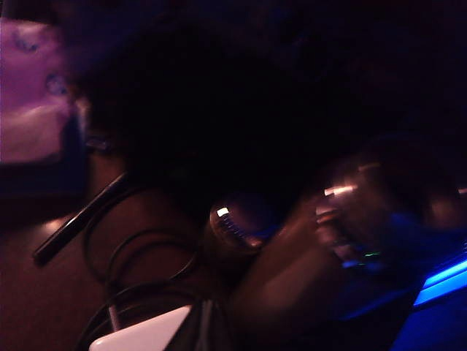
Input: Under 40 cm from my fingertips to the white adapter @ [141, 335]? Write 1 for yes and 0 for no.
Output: 1
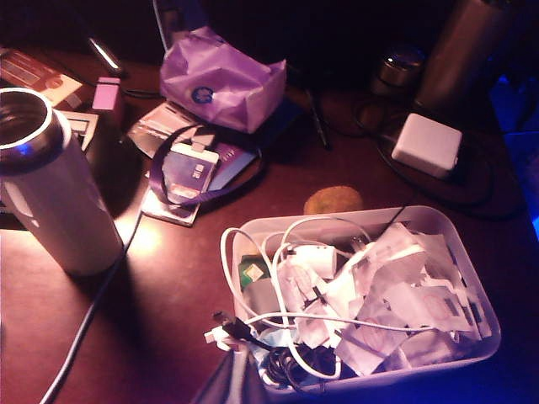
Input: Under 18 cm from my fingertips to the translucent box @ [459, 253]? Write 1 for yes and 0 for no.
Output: 0
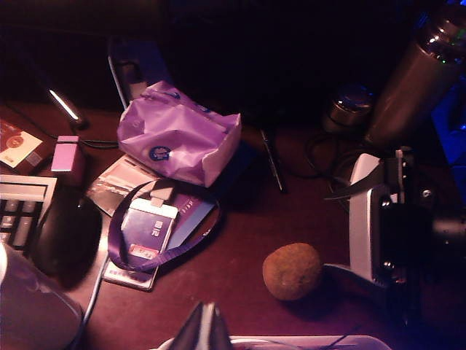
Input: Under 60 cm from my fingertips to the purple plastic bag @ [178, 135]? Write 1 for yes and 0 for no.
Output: 1
